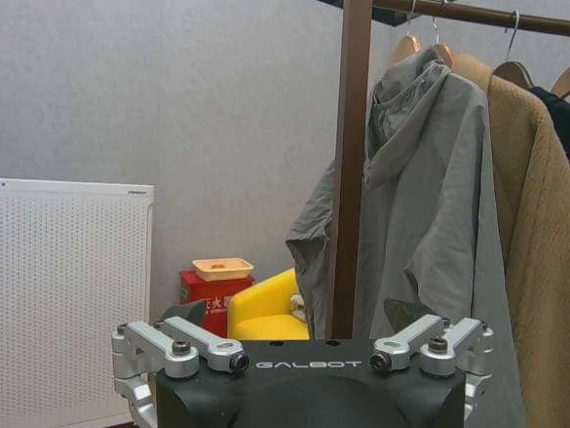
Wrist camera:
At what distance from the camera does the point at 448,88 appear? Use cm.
~48.0cm
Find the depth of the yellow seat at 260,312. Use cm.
~192.4cm
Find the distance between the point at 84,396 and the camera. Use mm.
~1460mm
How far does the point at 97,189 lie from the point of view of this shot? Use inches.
~55.1in
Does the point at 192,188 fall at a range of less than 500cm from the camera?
yes
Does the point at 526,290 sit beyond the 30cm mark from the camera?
yes
